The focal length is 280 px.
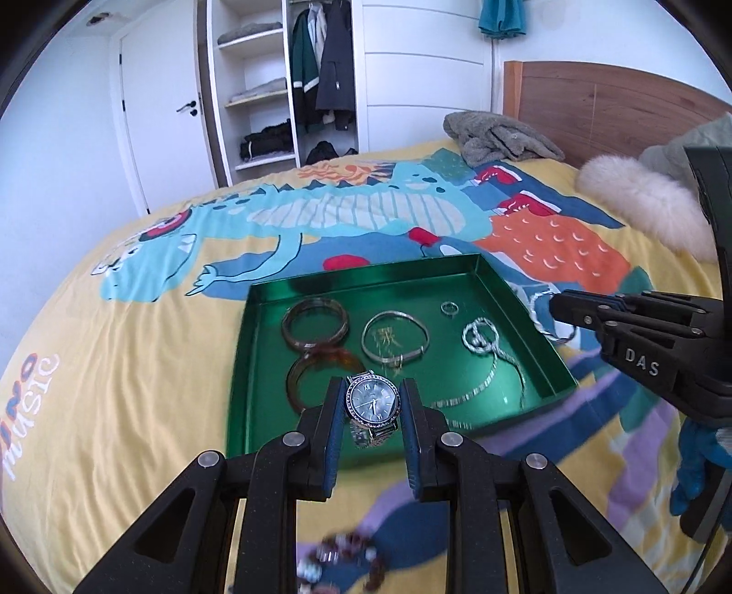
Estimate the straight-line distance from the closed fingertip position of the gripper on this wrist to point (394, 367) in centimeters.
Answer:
13.8

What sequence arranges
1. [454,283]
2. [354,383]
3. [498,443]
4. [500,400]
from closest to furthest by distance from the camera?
[354,383] < [498,443] < [500,400] < [454,283]

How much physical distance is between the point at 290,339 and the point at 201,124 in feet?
6.021

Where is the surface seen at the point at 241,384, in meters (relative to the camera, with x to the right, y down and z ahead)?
(-0.120, 0.068, 0.234)

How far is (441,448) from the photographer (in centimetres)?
7.2

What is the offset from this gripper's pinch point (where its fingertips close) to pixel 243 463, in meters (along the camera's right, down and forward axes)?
(-0.037, 0.010, -0.063)

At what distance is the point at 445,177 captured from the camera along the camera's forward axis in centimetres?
70.0

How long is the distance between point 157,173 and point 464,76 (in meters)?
2.147

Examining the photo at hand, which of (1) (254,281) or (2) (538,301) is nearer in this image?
(2) (538,301)

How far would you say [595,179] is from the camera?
14.61 inches

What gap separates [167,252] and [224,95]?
3.868ft

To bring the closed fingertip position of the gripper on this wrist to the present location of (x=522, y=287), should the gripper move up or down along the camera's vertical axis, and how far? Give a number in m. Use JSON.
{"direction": "up", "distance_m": 0.065}

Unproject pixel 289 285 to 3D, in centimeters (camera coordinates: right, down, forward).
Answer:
(-9.9, -3.1, 33.0)

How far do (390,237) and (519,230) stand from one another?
234 millimetres

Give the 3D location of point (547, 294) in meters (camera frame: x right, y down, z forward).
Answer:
(0.222, -0.021, 0.307)

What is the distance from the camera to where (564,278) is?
0.325 meters

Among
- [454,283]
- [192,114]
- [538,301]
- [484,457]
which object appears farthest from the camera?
[192,114]

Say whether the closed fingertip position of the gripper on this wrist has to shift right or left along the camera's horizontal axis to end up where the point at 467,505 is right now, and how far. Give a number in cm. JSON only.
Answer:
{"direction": "right", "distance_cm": 2.1}

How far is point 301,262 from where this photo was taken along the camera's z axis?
0.400 meters

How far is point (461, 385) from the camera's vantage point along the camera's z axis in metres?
0.246

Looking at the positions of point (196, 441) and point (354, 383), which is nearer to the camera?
point (354, 383)

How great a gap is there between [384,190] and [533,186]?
34.4 cm

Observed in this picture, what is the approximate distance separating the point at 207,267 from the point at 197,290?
2.41 inches

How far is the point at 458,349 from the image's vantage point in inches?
10.90

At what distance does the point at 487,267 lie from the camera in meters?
0.338

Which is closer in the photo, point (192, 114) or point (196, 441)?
point (196, 441)

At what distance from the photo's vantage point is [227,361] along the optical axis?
27.4 cm
